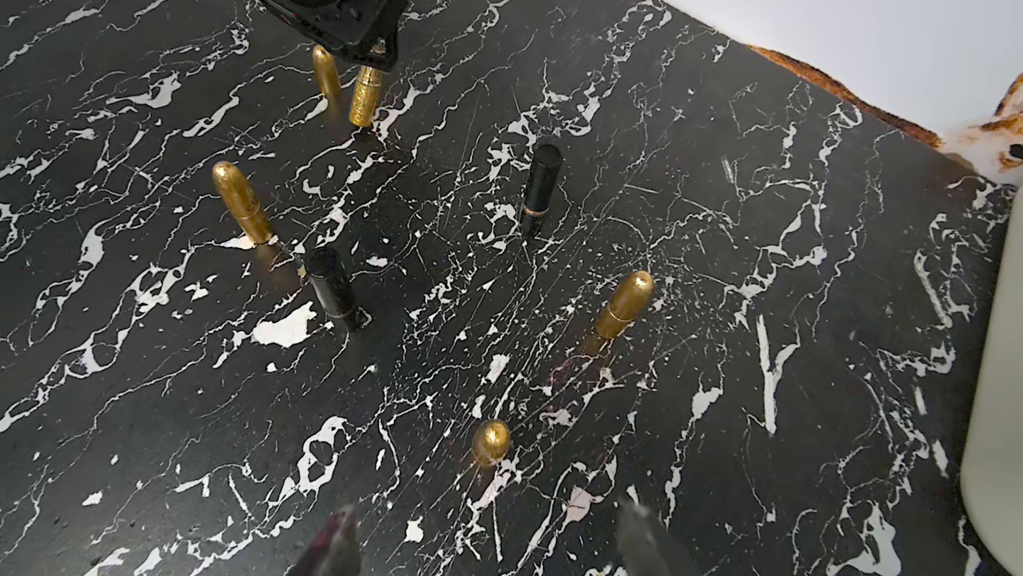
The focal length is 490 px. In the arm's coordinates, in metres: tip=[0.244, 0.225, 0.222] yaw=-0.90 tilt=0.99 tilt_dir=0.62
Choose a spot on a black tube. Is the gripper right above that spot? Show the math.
Black tube: pixel (547, 159)
Spot straight below the gripper: (466, 549)
Error right in the picture ≈ 0.043 m
Error up in the picture ≈ 0.205 m
Picture right, in the arm's axes = (cos(yaw), sin(yaw)) = (cos(-0.90), sin(-0.90)) = (0.622, -0.783)
Picture up, in the arm's axes = (-sin(yaw), cos(yaw)) = (0.783, 0.622)
Move = error right × picture right + error up × picture up = 0.043 × (0.622, -0.783) + 0.205 × (0.783, 0.622) = (0.187, 0.094) m
New position = tip + move = (0.244, 0.225) + (0.187, 0.094) = (0.431, 0.319) m
Distance to move = √(0.187² + 0.094²) = 0.209 m
Lined up (within 0.02 m)? 0.209 ≥ 0.02, so no
